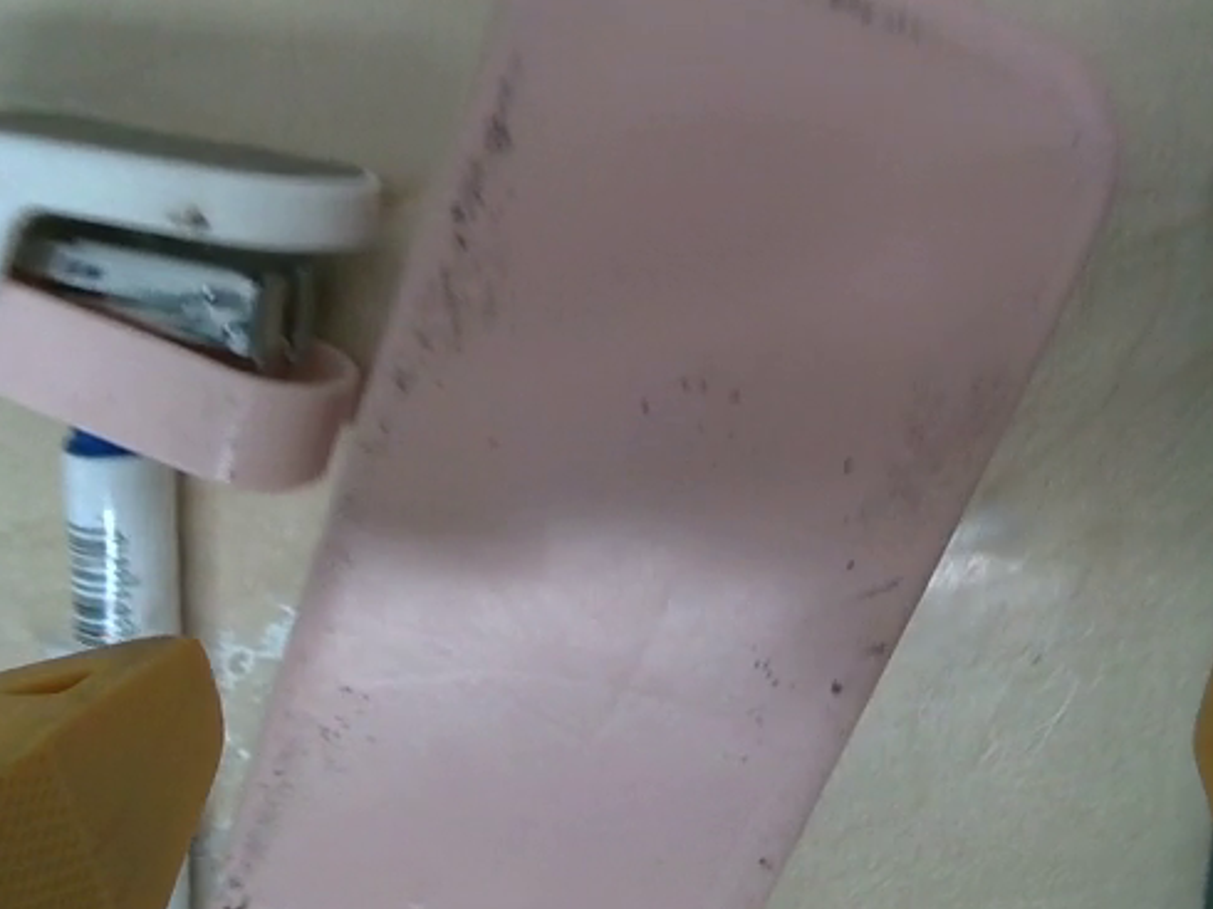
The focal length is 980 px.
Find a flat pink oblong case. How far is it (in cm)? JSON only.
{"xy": [682, 466], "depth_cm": 10.9}
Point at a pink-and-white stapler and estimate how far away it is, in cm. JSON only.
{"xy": [137, 281], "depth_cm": 12.2}
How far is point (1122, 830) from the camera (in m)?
0.142
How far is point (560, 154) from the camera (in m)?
0.103
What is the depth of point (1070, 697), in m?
0.140
